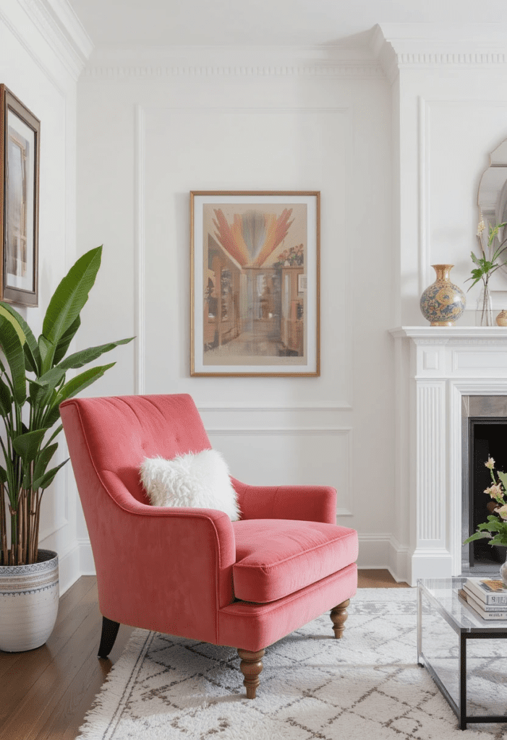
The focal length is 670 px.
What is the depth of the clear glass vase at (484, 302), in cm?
357.2
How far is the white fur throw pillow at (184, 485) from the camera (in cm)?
248.2
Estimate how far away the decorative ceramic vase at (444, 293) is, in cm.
342.8
